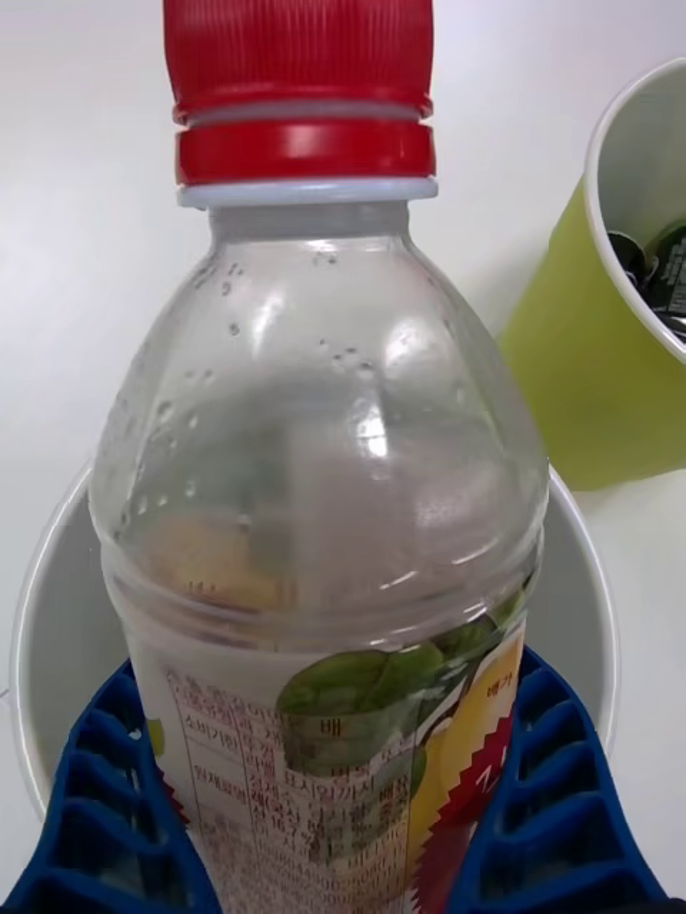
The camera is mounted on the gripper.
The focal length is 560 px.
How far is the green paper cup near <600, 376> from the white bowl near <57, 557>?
10.3in.

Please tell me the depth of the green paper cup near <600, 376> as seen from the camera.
11.4in.

